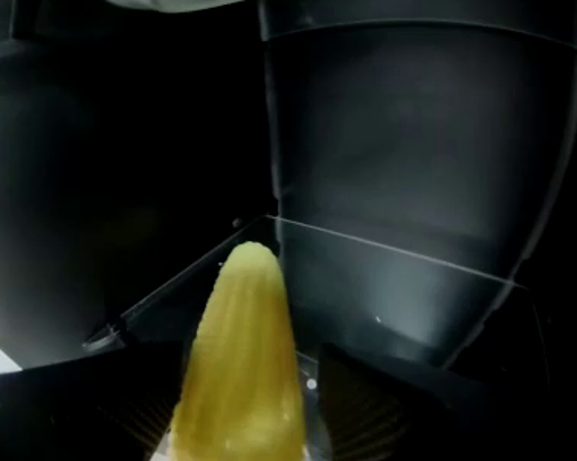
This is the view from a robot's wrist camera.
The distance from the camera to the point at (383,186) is 23 centimetres.
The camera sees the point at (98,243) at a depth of 13 centimetres.
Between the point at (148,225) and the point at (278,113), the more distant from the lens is the point at (278,113).
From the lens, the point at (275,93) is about 24 centimetres away.
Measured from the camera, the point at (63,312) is 11 centimetres away.
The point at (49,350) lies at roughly 11 centimetres from the camera.
